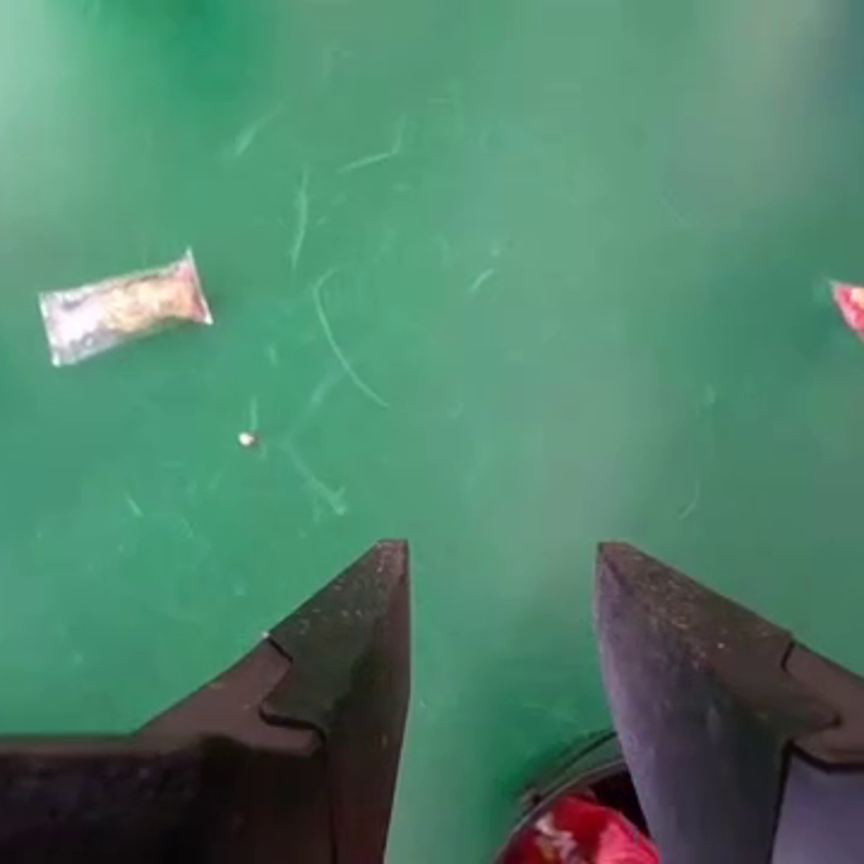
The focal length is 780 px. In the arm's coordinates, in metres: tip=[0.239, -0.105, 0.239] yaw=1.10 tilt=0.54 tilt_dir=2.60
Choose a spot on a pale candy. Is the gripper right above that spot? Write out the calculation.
Pale candy: at (123, 306)
Spot straight below the gripper: (434, 583)
Offset right in the picture ≈ -0.148 m
Offset up in the picture ≈ 0.130 m
Picture right, in the arm's axes = (cos(yaw), sin(yaw)) = (cos(1.10), sin(1.10)) = (0.454, 0.891)
Picture up, in the arm's axes = (-sin(yaw), cos(yaw)) = (-0.891, 0.454)
Move = offset right × picture right + offset up × picture up = -0.148 × (0.454, 0.891) + 0.130 × (-0.891, 0.454) = (-0.183, -0.073) m
Goal = tip + move = (0.239, -0.105) + (-0.183, -0.073) = (0.056, -0.178) m
Distance to move = √((-0.183)² + (-0.073)²) = 0.197 m
Lined up (within 0.02 m)? 0.197 ≥ 0.02, so no
